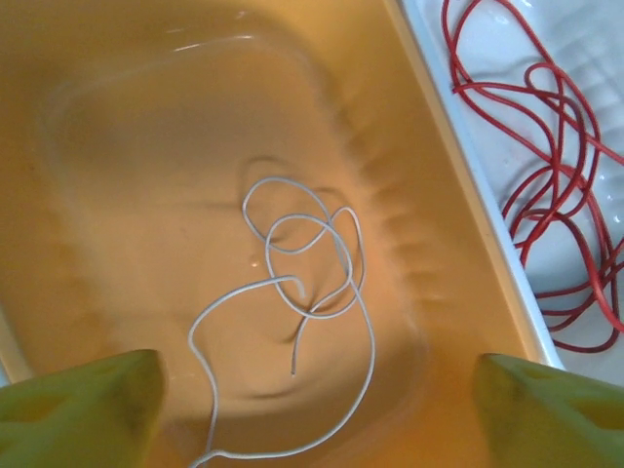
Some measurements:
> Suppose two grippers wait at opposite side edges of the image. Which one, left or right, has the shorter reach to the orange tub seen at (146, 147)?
left
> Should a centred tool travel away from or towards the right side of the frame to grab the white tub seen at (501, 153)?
towards
